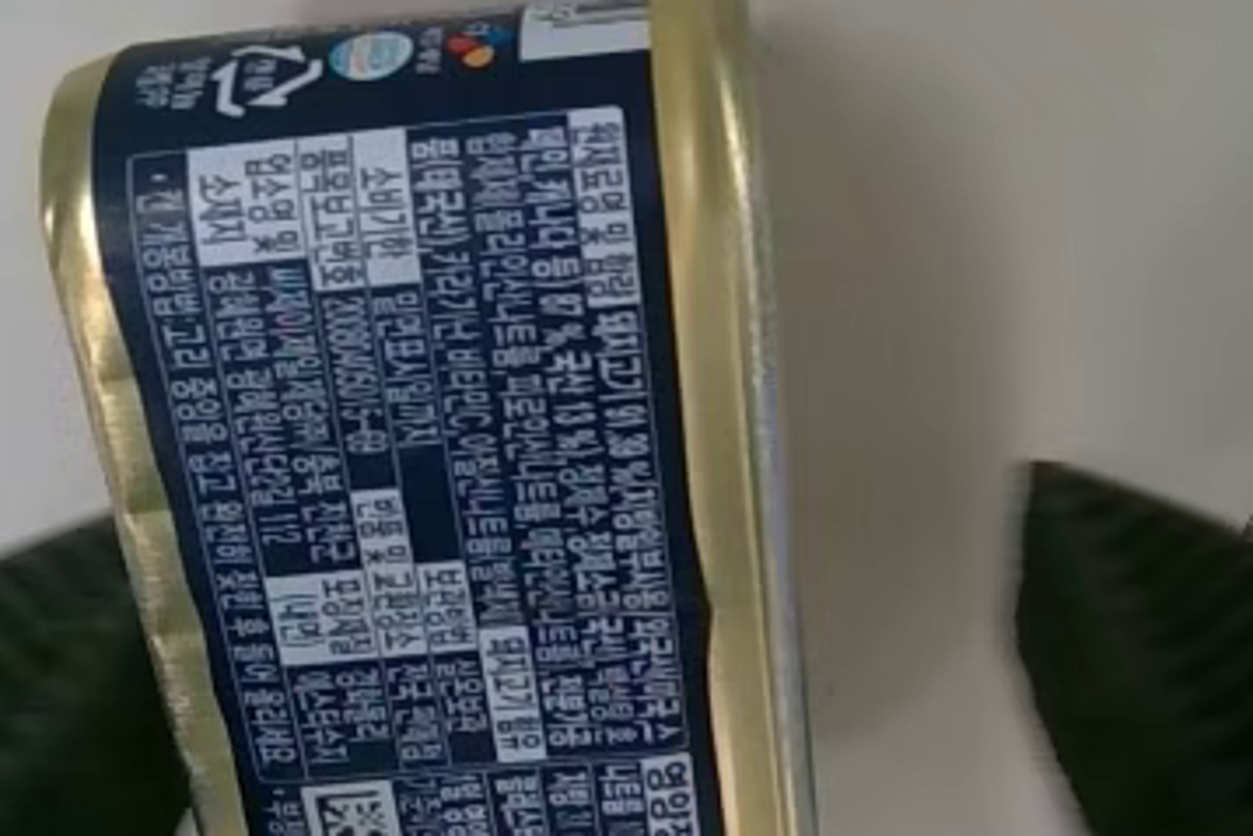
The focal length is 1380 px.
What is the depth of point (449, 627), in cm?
10.2
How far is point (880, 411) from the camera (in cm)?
15.7
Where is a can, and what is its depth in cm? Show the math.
Location: (421, 299)
Endpoints: (127, 561), (783, 507)
Apparent size = sqrt((783 - 127)^2 + (561 - 507)^2) = 658 px
Physical size ≈ 4.9 cm
Depth = focal length * physical size / apparent size = 1380 * 4.9 / 658 = 10.3 cm
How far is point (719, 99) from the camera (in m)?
0.093
